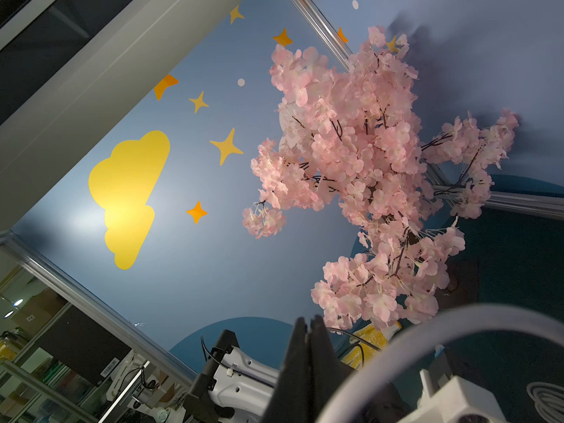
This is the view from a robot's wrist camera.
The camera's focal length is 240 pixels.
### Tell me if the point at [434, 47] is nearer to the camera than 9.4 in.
no

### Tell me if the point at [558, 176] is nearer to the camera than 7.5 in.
no

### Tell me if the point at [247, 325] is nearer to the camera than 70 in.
yes

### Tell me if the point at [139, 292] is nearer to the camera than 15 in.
no

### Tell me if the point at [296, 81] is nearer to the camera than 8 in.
no

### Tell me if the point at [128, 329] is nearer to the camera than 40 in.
yes

